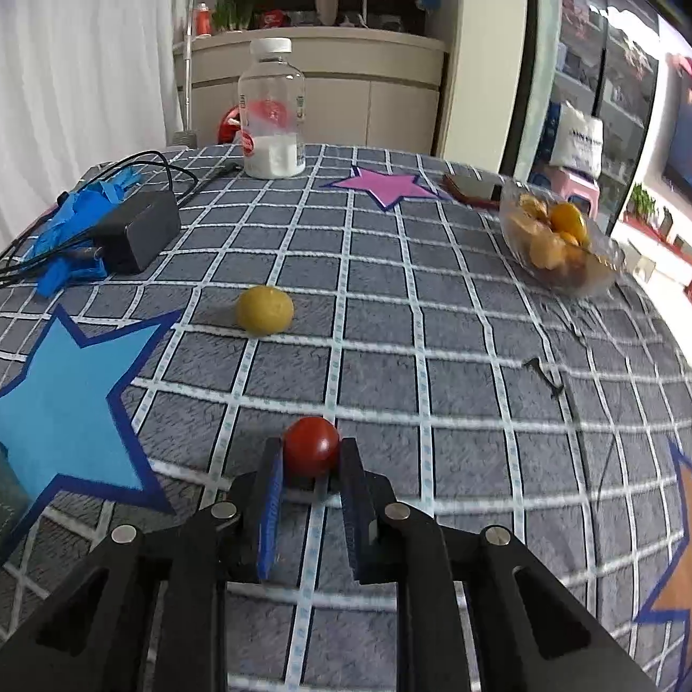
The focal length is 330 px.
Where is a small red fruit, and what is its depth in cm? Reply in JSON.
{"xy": [311, 445], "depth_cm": 11.5}
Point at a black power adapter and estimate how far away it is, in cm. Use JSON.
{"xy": [138, 232], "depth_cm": 19.1}
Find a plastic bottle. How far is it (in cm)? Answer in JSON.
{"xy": [272, 107], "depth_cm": 24.8}
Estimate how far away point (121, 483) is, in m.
0.116
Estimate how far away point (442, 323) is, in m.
0.174
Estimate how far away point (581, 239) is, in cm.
19.0
